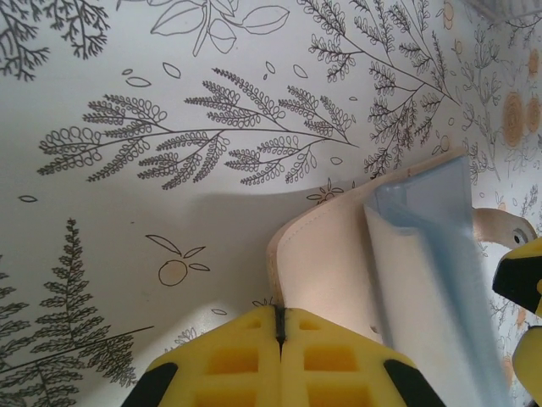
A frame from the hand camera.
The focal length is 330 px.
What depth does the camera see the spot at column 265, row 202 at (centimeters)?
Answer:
11.5 cm.
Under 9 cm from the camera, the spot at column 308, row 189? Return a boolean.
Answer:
False
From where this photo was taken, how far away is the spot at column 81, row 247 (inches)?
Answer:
3.3 in.
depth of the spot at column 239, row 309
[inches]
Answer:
4.4 in.
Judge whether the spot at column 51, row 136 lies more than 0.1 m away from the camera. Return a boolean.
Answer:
False
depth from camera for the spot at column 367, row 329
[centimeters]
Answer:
14.7 cm.
